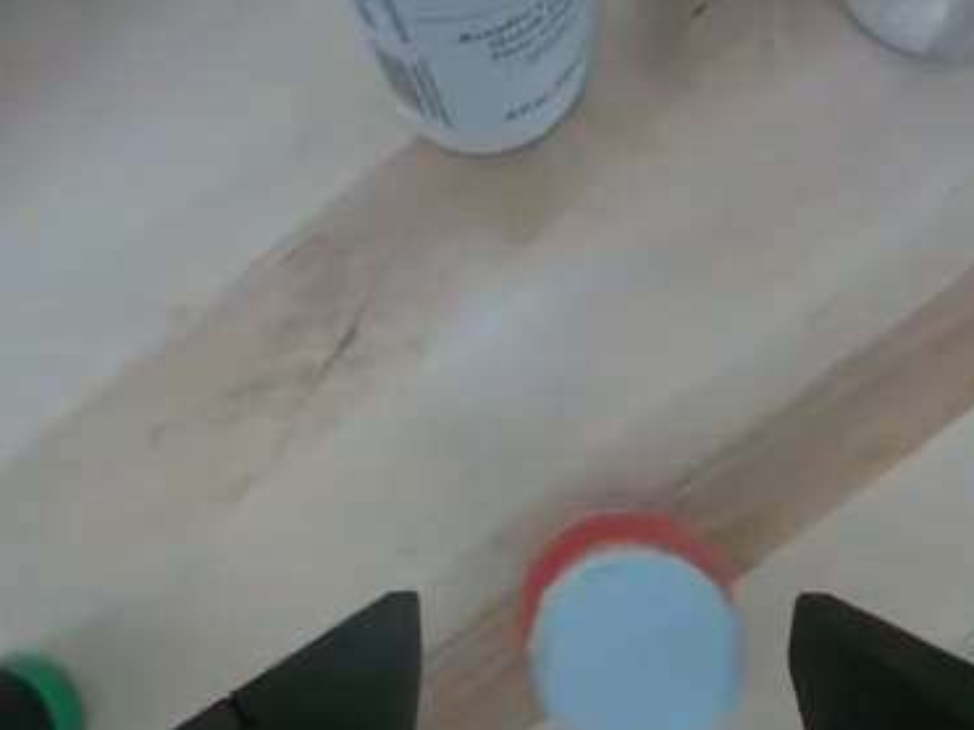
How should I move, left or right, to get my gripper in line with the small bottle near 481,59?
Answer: My answer: left.
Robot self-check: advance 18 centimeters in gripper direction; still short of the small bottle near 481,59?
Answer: No
